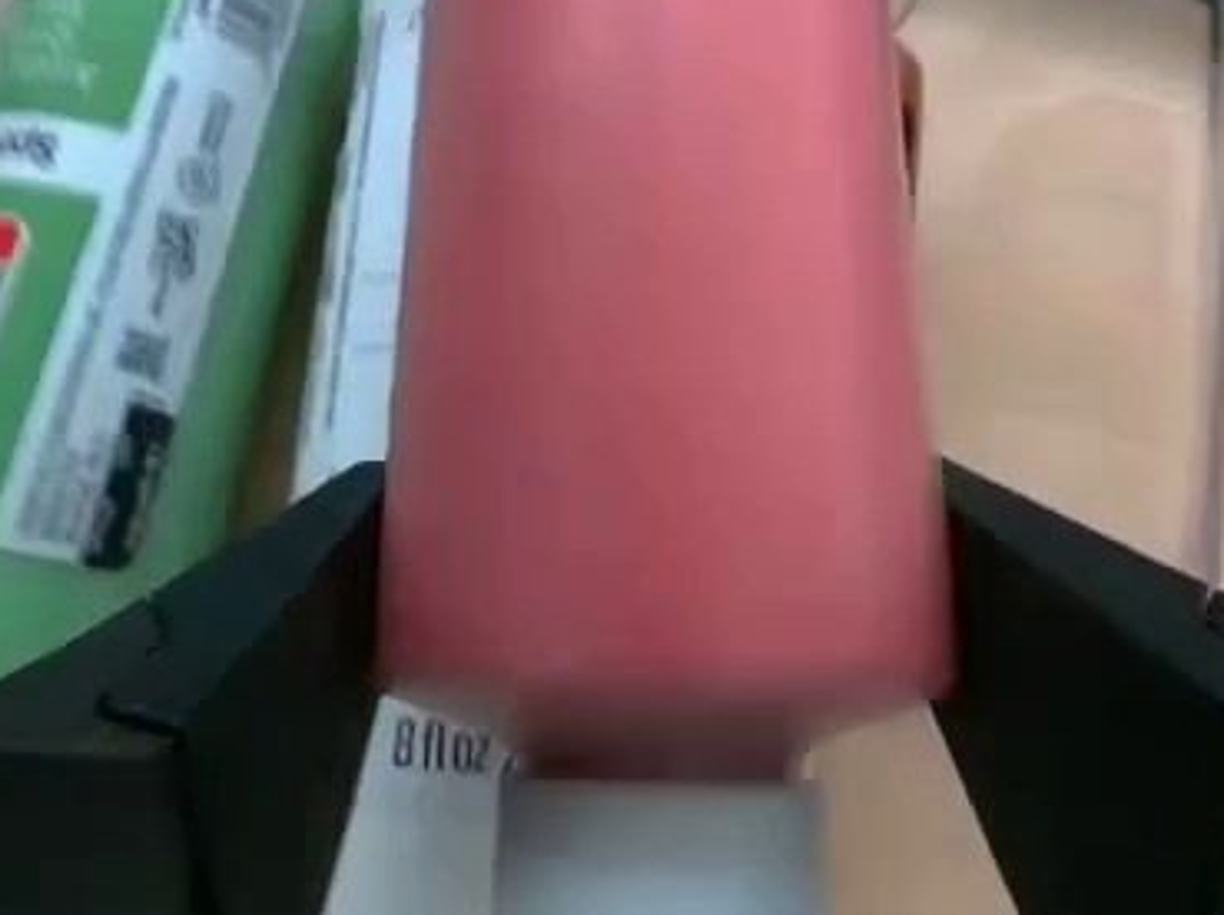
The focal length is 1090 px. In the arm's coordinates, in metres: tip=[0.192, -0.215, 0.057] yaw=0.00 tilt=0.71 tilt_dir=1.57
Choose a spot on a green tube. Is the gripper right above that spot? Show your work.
Green tube: pixel (58, 276)
Going straight down, the gripper lands at: (669, 519)
Gap right in the image ≈ -0.072 m
Gap up in the image ≈ 0.031 m
Image right, in the arm's axes = (cos(yaw), sin(yaw)) = (cos(0.00), sin(0.00)) = (1.000, 0.000)
Image up, in the arm's axes = (-sin(yaw), cos(yaw)) = (0.000, 1.000)
Move = gap right × image right + gap up × image up = -0.072 × (1.000, 0.000) + 0.031 × (0.000, 1.000) = (-0.072, 0.031) m
Target = tip + move = (0.192, -0.215) + (-0.072, 0.031) = (0.120, -0.184) m
Distance to move = √((-0.072)² + 0.031²) = 0.078 m
Lined up (within 0.02 m)? 0.078 ≥ 0.02, so no
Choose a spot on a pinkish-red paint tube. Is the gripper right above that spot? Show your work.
Pinkish-red paint tube: pixel (665, 210)
Going straight down, the gripper lands at: (669, 519)
Gap right in the image ≈ -0.003 m
Gap up in the image ≈ 0.018 m
Image right, in the arm's axes = (cos(yaw), sin(yaw)) = (cos(0.00), sin(0.00)) = (1.000, 0.000)
Image up, in the arm's axes = (-sin(yaw), cos(yaw)) = (0.000, 1.000)
Move = gap right × image right + gap up × image up = -0.003 × (1.000, 0.000) + 0.018 × (0.000, 1.000) = (-0.003, 0.018) m
Target = tip + move = (0.192, -0.215) + (-0.003, 0.018) = (0.189, -0.197) m
Distance to move = √((-0.003)² + 0.018²) = 0.018 m
Lined up (within 0.02 m)? 0.018 < 0.02, so yes
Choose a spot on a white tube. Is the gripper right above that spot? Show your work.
White tube: pixel (379, 144)
Going straight down, the gripper lands at: (669, 519)
Gap right in the image ≈ -0.035 m
Gap up in the image ≈ 0.052 m
Image right, in the arm's axes = (cos(yaw), sin(yaw)) = (cos(0.00), sin(0.00)) = (1.000, 0.000)
Image up, in the arm's axes = (-sin(yaw), cos(yaw)) = (0.000, 1.000)
Move = gap right × image right + gap up × image up = -0.035 × (1.000, 0.000) + 0.052 × (0.000, 1.000) = (-0.035, 0.052) m
Target = tip + move = (0.192, -0.215) + (-0.035, 0.052) = (0.157, -0.163) m
Distance to move = √((-0.035)² + 0.052²) = 0.063 m
Lined up (within 0.02 m)? 0.063 ≥ 0.02, so no
